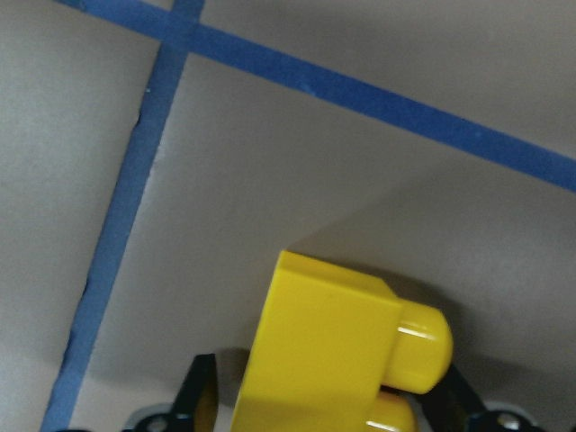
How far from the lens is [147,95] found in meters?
0.15

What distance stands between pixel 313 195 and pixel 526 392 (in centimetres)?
10.8

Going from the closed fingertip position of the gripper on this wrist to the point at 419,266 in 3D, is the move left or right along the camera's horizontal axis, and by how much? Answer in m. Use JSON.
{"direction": "right", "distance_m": 0.035}

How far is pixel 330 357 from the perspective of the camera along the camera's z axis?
124 millimetres

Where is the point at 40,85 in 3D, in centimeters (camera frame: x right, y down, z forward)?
(-8.9, -4.7, 14.9)

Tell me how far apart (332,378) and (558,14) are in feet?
0.47

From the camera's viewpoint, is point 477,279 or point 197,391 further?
point 477,279

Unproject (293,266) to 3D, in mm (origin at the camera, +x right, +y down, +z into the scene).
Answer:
(1, 15, 131)

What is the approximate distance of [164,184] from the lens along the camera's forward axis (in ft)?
0.50

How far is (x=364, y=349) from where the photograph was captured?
12.4cm

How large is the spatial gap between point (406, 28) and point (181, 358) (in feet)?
0.47

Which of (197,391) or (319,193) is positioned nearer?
(197,391)

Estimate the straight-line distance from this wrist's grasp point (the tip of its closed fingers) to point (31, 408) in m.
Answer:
0.11

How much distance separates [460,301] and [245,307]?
0.08 m

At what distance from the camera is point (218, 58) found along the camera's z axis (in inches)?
5.79

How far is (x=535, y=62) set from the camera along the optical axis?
0.14 metres

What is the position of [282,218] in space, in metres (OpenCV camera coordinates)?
(-0.003, 0.000, 0.152)

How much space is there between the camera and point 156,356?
0.16 metres

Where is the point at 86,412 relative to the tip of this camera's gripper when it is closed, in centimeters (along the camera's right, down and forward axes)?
(-9.1, 1.8, 0.0)

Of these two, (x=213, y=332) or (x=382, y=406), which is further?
(x=213, y=332)

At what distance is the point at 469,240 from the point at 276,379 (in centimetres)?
8.3

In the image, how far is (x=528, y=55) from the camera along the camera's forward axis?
0.14m

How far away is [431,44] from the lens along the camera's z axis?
14.5 cm
